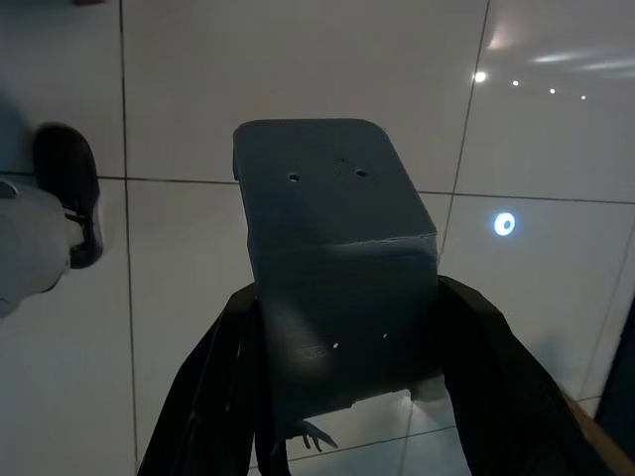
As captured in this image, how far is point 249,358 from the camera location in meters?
0.077

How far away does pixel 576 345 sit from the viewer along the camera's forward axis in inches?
39.70

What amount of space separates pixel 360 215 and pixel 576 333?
1.149 m

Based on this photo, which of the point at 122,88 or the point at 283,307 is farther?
the point at 122,88

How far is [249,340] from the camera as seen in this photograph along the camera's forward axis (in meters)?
0.078

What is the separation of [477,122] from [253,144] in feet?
2.454

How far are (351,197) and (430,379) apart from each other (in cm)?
4.7

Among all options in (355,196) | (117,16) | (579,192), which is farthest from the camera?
(579,192)

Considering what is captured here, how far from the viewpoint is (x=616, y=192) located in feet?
2.985

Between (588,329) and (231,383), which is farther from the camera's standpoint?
(588,329)

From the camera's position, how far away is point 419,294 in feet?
0.300

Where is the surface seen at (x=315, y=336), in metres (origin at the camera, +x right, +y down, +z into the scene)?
(0.000, 0.022, 0.087)

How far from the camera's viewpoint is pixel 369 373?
93 millimetres

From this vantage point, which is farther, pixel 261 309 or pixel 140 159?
pixel 140 159

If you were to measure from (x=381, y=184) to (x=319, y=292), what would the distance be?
32 mm

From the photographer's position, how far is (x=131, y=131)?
54.8 cm

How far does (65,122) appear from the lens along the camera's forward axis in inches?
20.68

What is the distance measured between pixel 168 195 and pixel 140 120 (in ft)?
0.356

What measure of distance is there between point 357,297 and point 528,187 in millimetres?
866

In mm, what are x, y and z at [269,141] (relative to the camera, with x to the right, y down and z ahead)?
(-13, -24, 106)

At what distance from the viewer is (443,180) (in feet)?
2.468

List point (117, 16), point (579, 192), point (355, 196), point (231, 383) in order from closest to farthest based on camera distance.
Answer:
point (231, 383) → point (355, 196) → point (117, 16) → point (579, 192)

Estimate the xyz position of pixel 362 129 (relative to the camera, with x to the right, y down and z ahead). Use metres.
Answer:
(0.013, -0.030, 0.116)
